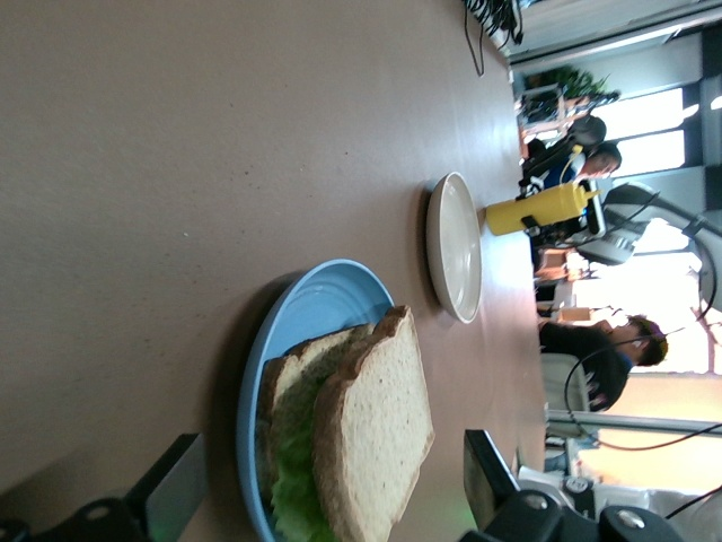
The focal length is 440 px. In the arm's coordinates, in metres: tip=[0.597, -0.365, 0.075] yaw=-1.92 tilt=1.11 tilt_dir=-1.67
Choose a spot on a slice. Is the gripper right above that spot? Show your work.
Slice: at (372, 414)
Spot straight below the gripper: (182, 423)
Gap right in the picture ≈ 0.073 m
Gap up in the picture ≈ -0.003 m
Picture right, in the arm's axes = (cos(yaw), sin(yaw)) = (cos(-1.92), sin(-1.92)) = (-0.342, -0.940)
Picture up, in the arm's axes = (-sin(yaw), cos(yaw)) = (0.940, -0.342)
Move = gap right × picture right + gap up × picture up = 0.073 × (-0.342, -0.940) + (-0.003) × (0.940, -0.342) = (-0.028, -0.068) m
Target = tip + move = (0.597, -0.365) + (-0.028, -0.068) = (0.569, -0.433) m
Distance to move = √((-0.028)² + (-0.068)²) = 0.074 m
Lined up (within 0.02 m)? 0.074 ≥ 0.02, so no
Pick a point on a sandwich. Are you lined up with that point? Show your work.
Sandwich: at (344, 431)
Spot straight below the gripper: (182, 423)
Gap right in the picture ≈ 0.042 m
Gap up in the picture ≈ -0.007 m
Picture right, in the arm's axes = (cos(yaw), sin(yaw)) = (cos(-1.92), sin(-1.92)) = (-0.342, -0.940)
Picture up, in the arm's axes = (-sin(yaw), cos(yaw)) = (0.940, -0.342)
Move = gap right × picture right + gap up × picture up = 0.042 × (-0.342, -0.940) + (-0.007) × (0.940, -0.342) = (-0.021, -0.037) m
Target = tip + move = (0.597, -0.365) + (-0.021, -0.037) = (0.576, -0.402) m
Distance to move = √((-0.021)² + (-0.037)²) = 0.043 m
Lined up (within 0.02 m)? 0.043 ≥ 0.02, so no
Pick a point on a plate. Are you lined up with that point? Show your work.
Plate: at (340, 294)
Spot straight below the gripper: (182, 423)
Gap right in the picture ≈ 0.131 m
Gap up in the picture ≈ 0.070 m
Picture right, in the arm's axes = (cos(yaw), sin(yaw)) = (cos(-1.92), sin(-1.92)) = (-0.342, -0.940)
Picture up, in the arm's axes = (-sin(yaw), cos(yaw)) = (0.940, -0.342)
Move = gap right × picture right + gap up × picture up = 0.131 × (-0.342, -0.940) + 0.070 × (0.940, -0.342) = (0.021, -0.147) m
Target = tip + move = (0.597, -0.365) + (0.021, -0.147) = (0.618, -0.512) m
Distance to move = √(0.021² + (-0.147)²) = 0.148 m
Lined up (within 0.02 m)? 0.148 ≥ 0.02, so no
